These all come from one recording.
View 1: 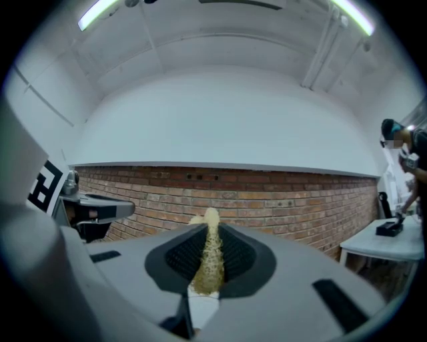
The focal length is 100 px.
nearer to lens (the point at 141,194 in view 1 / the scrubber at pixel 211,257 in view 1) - The scrubber at pixel 211,257 in view 1
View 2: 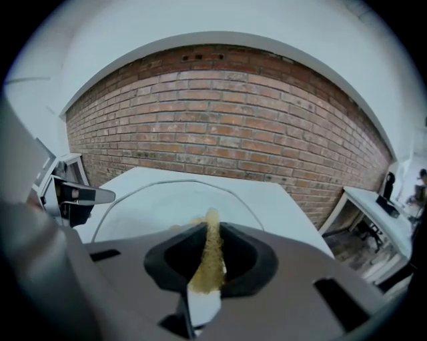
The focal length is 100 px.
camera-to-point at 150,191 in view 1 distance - 26.5 inches
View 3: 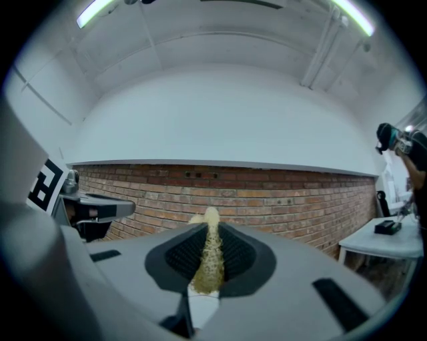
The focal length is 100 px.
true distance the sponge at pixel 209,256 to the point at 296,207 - 31.2 inches
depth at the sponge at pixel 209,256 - 3.6 inches
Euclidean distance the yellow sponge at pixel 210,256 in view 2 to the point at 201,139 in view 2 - 20.4 inches
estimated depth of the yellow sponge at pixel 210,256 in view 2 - 3.4 inches
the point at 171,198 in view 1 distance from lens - 25.7 inches
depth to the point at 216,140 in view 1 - 24.6 inches
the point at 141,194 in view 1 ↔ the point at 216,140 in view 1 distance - 27.0 inches
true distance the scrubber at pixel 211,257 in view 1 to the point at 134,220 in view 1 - 32.6 inches
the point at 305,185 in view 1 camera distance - 25.0 inches
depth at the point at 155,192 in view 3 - 25.7 inches
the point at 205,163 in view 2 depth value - 22.6 inches
